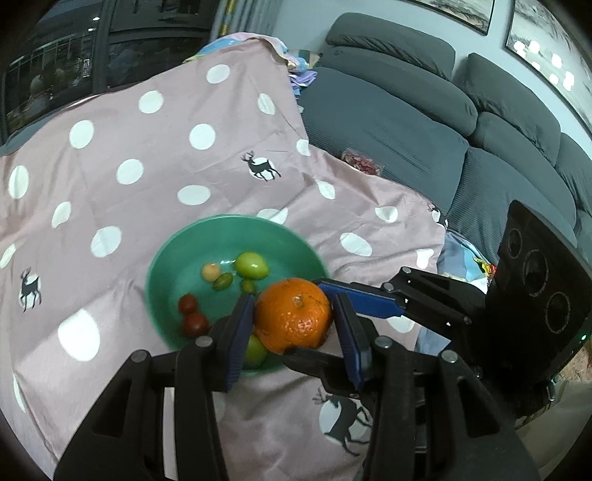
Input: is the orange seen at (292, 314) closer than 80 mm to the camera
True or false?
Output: false
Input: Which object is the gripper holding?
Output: An orange
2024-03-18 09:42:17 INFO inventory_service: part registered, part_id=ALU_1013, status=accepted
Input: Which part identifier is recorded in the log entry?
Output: ALU_1013
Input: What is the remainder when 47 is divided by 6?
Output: The remainder is 5.
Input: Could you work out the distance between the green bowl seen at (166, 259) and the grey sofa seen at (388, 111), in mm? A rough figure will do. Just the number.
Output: 771
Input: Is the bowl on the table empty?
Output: No, the bowl is not empty.
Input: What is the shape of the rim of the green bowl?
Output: Round
